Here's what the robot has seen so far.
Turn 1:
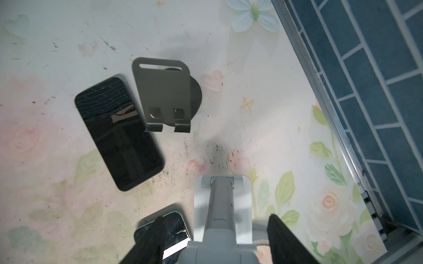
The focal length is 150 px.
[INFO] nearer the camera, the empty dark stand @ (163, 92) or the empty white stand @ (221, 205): the empty white stand
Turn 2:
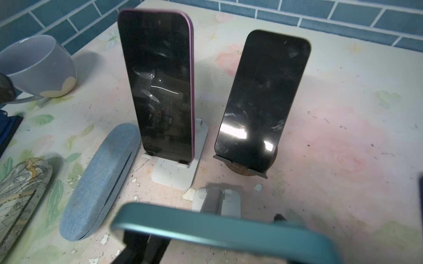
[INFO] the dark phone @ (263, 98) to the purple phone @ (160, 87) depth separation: 2.4 cm
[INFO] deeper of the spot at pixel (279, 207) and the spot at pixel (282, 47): the spot at pixel (279, 207)
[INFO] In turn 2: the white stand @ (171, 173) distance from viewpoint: 22.9 cm
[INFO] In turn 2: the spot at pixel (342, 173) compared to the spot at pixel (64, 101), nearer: the spot at pixel (342, 173)
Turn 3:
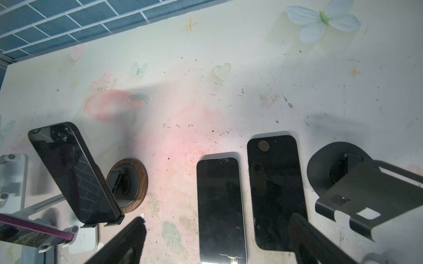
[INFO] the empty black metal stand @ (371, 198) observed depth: 15.0 cm
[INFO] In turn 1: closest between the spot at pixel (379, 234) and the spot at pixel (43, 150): the spot at pixel (43, 150)
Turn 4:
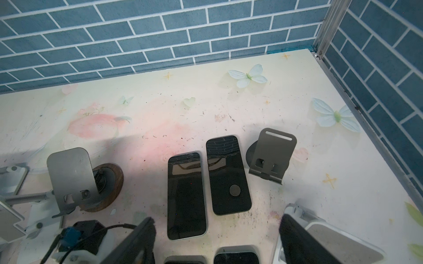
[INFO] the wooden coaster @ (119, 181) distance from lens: 31.3 cm
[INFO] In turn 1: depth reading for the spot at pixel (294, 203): 24.5 cm
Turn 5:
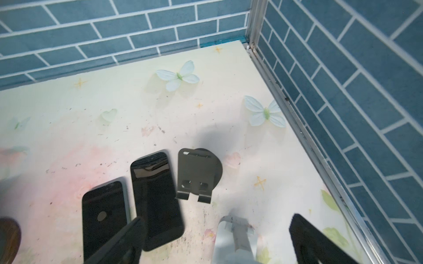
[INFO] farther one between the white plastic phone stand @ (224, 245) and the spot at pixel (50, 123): the spot at pixel (50, 123)
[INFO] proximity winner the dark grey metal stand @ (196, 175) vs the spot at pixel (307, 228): the spot at pixel (307, 228)
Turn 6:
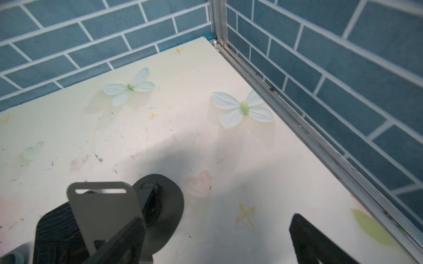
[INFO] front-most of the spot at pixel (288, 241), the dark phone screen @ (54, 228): the spot at pixel (288, 241)
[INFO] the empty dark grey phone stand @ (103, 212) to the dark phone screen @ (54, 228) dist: 12.7 cm
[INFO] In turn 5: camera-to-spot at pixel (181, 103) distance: 36.5 cm
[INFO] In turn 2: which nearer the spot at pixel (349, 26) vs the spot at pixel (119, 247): the spot at pixel (119, 247)
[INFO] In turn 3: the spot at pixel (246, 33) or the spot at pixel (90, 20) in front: the spot at pixel (246, 33)
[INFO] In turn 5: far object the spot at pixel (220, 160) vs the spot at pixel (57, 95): the spot at pixel (57, 95)
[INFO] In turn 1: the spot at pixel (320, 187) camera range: 25.2 cm
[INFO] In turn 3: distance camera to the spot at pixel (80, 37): 44.5 cm
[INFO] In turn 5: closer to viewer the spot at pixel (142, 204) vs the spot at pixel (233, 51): the spot at pixel (142, 204)
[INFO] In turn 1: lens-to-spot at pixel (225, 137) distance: 24.0 cm
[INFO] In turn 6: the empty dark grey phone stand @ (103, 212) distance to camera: 12.2 cm
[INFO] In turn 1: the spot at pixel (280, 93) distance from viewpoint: 25.6 cm
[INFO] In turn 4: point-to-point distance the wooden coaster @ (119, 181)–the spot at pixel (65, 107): 33.8 cm
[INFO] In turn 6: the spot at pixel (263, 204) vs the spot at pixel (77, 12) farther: the spot at pixel (77, 12)
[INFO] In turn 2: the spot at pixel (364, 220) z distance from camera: 19.1 cm
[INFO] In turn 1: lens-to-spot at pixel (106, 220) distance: 21.3 cm
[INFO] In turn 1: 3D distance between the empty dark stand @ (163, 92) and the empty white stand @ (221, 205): 13.0 cm
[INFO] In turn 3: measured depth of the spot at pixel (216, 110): 27.2 cm
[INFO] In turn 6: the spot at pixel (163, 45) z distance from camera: 40.3 cm
